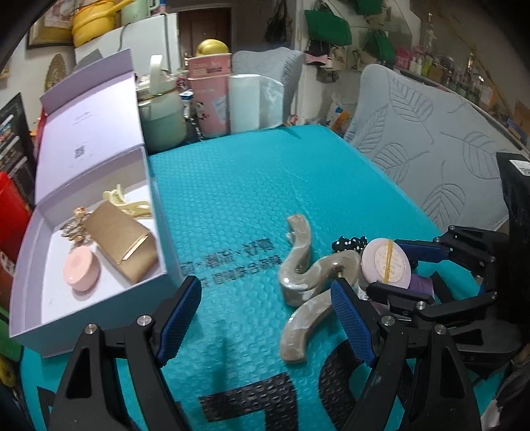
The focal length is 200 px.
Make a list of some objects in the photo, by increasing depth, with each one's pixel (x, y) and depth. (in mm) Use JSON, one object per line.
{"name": "brown rectangular case", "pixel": [130, 246], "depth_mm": 146}
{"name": "black polka dot scrunchie", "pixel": [358, 244], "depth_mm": 171}
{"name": "gold hair accessory", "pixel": [135, 209], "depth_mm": 211}
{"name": "pink round container", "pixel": [215, 65], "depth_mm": 269}
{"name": "pink round container", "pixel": [210, 93], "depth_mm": 310}

